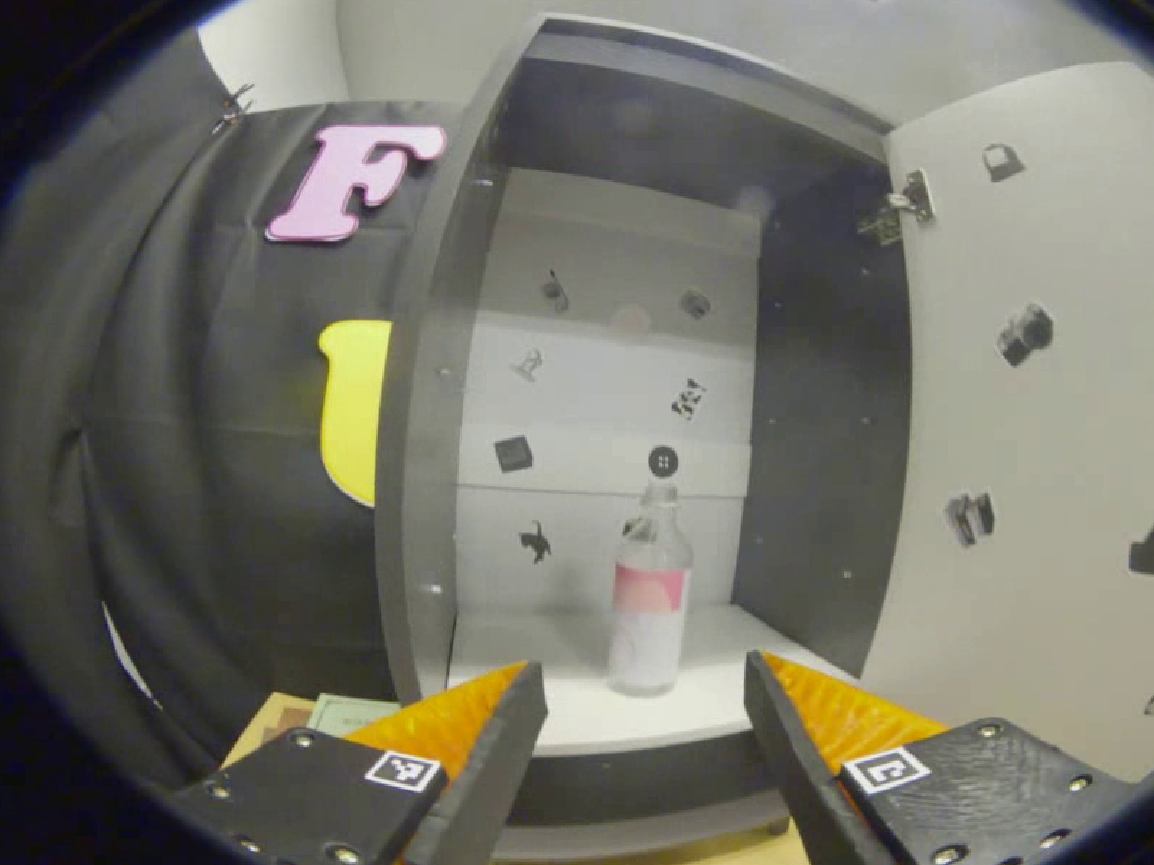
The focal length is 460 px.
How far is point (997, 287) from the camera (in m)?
0.244
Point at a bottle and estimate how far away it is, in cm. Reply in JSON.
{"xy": [657, 552], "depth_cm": 33.6}
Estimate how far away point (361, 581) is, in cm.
58.1
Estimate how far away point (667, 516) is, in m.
0.356
